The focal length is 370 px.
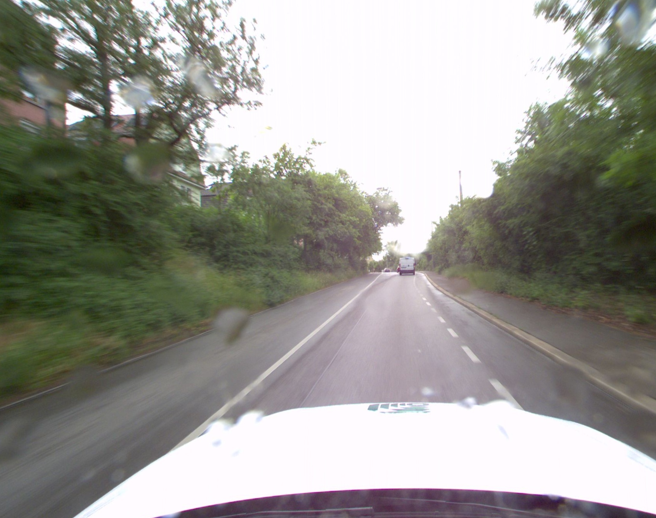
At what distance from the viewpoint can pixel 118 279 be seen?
30.7 ft

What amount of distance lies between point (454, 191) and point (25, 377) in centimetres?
2790

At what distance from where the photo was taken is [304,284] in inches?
988

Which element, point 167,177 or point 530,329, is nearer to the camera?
point 530,329

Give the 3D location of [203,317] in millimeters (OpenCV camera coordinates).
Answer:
(-3390, 1654, 11506)

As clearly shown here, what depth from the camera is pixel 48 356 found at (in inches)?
279

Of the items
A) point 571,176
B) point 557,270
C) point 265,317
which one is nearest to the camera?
point 571,176

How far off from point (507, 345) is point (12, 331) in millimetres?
8648

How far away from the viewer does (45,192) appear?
9.41 m

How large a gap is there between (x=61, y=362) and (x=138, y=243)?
5.28 metres

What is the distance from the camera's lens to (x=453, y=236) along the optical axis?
95.1ft

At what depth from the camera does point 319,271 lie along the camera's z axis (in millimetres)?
34498

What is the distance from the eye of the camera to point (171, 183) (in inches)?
539

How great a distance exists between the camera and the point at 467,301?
1281cm

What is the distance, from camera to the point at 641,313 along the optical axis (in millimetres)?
6074

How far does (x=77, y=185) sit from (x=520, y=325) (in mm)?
10296

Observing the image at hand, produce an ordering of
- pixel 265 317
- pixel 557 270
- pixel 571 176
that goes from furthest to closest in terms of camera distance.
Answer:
pixel 265 317 → pixel 557 270 → pixel 571 176

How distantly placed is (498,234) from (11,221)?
14471 millimetres

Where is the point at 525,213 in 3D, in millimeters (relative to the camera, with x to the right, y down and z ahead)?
(7167, -1649, 12510)

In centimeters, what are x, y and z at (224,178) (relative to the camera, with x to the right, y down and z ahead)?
(-479, -388, 1949)

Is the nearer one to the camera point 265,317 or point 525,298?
point 525,298

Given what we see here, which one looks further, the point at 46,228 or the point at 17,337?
the point at 46,228

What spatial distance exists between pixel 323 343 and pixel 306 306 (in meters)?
7.85
